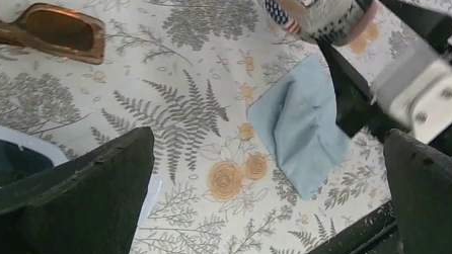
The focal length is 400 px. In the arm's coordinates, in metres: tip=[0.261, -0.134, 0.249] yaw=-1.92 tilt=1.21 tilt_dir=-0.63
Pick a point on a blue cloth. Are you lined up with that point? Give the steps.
Blue cloth: at (293, 115)
Spot straight below the gripper: (98, 161)
Error right in the picture ≈ 0.204 m
Error up in the picture ≈ 0.062 m
Picture right, in the arm's axes = (cos(yaw), sin(yaw)) = (cos(-1.92), sin(-1.92)) = (-0.342, -0.940)
Picture up, in the arm's axes = (-sin(yaw), cos(yaw)) = (0.940, -0.342)
Move = error right × picture right + error up × picture up = 0.204 × (-0.342, -0.940) + 0.062 × (0.940, -0.342) = (-0.011, -0.213) m
New position = tip + move = (0.261, -0.134) + (-0.011, -0.213) = (0.250, -0.347) m
Length of the move = √((-0.011)² + (-0.213)²) = 0.213 m
Lined up (within 0.02 m)? 0.213 ≥ 0.02, so no
